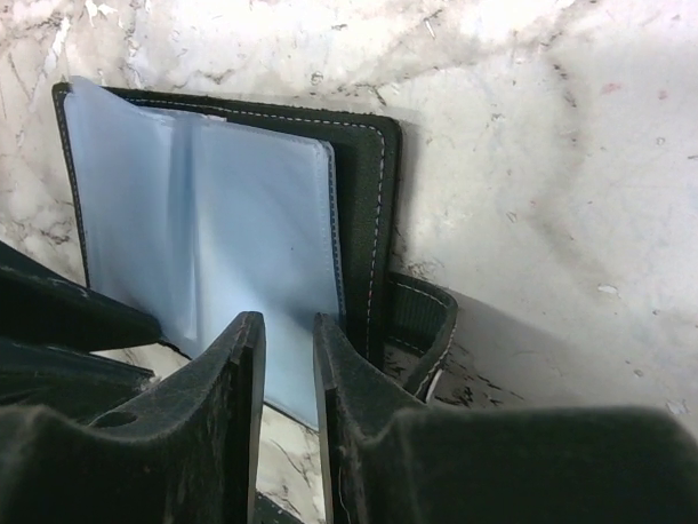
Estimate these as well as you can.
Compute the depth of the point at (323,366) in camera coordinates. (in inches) 4in.
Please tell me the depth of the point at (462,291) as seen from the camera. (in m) 0.13m.
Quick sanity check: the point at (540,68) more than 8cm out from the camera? Yes.
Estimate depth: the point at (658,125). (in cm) 10cm.
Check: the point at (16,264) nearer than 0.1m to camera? No.
